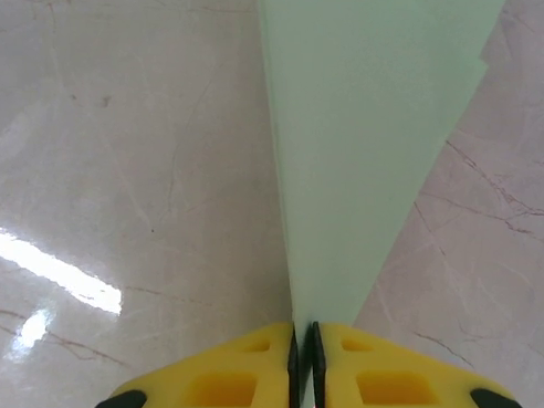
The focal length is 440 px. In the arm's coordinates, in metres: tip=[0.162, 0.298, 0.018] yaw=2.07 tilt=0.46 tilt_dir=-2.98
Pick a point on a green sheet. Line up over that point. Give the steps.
Green sheet: at (379, 4)
Where the gripper would land: (306, 344)
Gap right in the image ≈ 0.019 m
Gap up in the image ≈ 0.075 m
Image right, in the arm's axes = (cos(yaw), sin(yaw)) = (cos(2.07), sin(2.07)) = (-0.479, 0.878)
Image up, in the arm's axes = (-sin(yaw), cos(yaw)) = (-0.878, -0.479)
Move = gap right × image right + gap up × image up = 0.019 × (-0.479, 0.878) + 0.075 × (-0.878, -0.479) = (-0.075, -0.019) m
New position = tip + move = (0.162, 0.298) + (-0.075, -0.019) = (0.087, 0.279) m
Distance to move = √((-0.075)² + (-0.019)²) = 0.077 m
Lined up before the move (within 0.02 m)? 0.077 ≥ 0.02, so no
